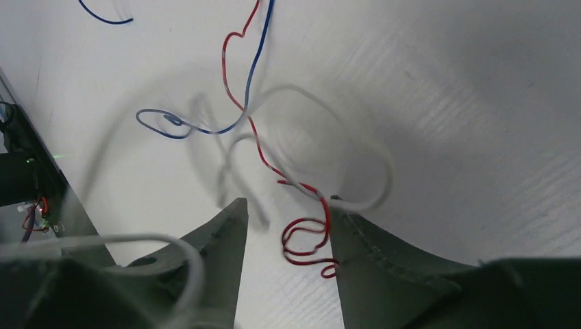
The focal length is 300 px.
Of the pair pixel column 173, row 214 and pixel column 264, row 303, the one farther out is pixel column 173, row 214.
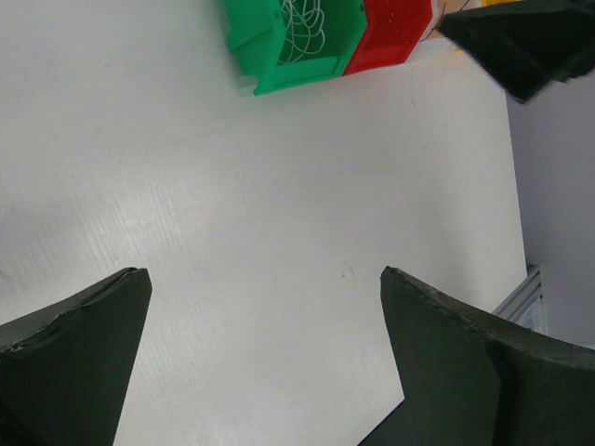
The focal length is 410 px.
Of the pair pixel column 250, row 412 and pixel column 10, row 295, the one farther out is pixel column 250, row 412.
